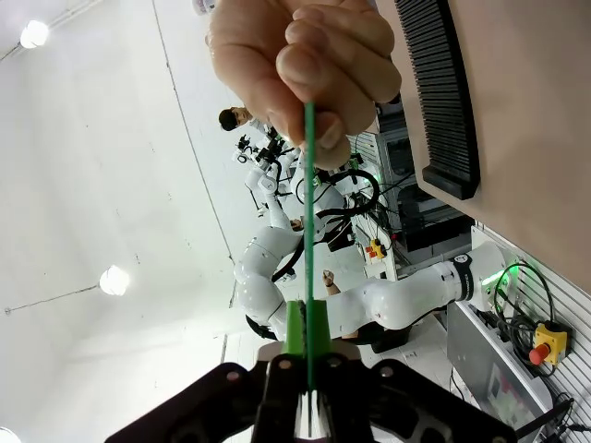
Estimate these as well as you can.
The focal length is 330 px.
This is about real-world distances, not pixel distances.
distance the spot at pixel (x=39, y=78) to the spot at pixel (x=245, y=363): 554 centimeters
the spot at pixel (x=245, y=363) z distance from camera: 359 centimeters
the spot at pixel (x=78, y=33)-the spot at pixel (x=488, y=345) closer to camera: the spot at pixel (x=488, y=345)
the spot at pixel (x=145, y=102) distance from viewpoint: 460 centimeters
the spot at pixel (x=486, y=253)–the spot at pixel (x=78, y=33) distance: 602 centimeters
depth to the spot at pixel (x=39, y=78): 395 centimeters
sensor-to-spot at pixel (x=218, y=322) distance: 453 centimeters
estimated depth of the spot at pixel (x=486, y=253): 79 centimeters
